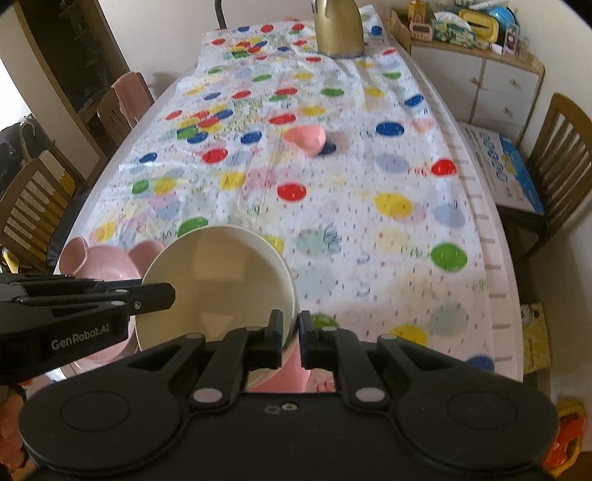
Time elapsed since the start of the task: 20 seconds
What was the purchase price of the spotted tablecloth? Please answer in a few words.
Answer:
Cannot be determined from the photo.
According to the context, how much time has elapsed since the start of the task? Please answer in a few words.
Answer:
20 seconds
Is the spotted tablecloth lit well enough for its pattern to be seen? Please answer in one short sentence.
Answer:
Yes, the tablecloth is well lit and its pattern is clearly visible.
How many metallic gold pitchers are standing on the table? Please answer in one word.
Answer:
One
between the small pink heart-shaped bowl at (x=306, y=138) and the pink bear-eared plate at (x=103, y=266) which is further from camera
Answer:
The small pink heart-shaped bowl.
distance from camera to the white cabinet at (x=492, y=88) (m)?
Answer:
0.692m.
